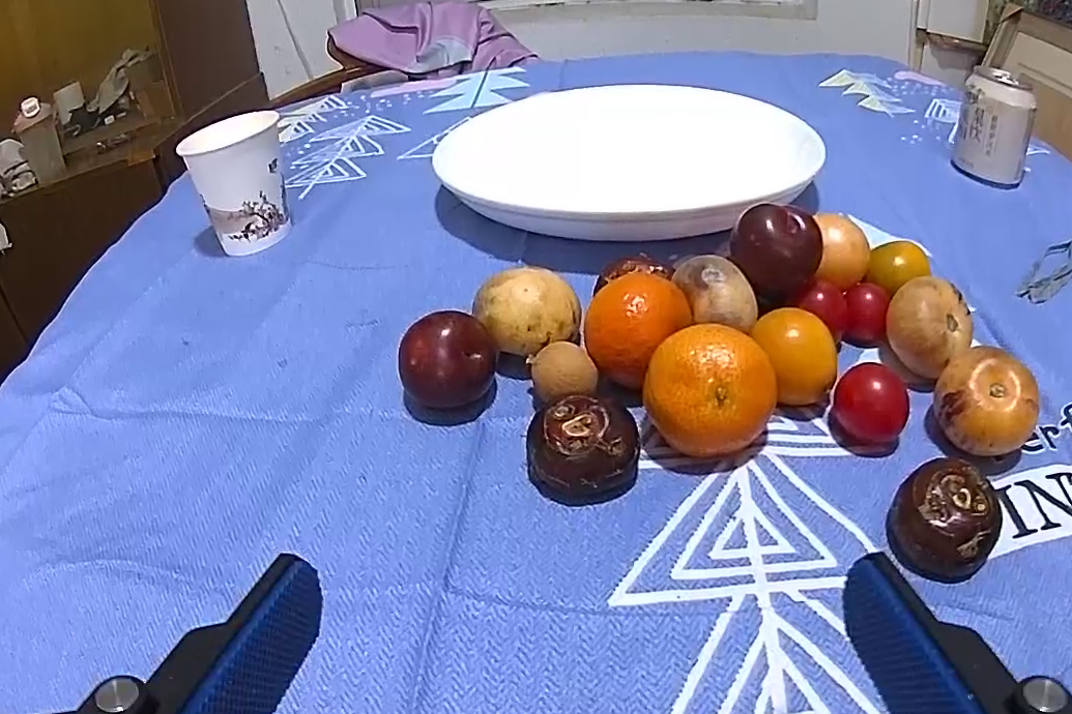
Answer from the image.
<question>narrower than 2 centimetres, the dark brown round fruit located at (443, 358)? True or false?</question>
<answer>False.</answer>
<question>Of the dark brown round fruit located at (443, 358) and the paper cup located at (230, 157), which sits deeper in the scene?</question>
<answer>The paper cup.</answer>
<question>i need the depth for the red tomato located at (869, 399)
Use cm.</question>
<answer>21.9 centimetres.</answer>
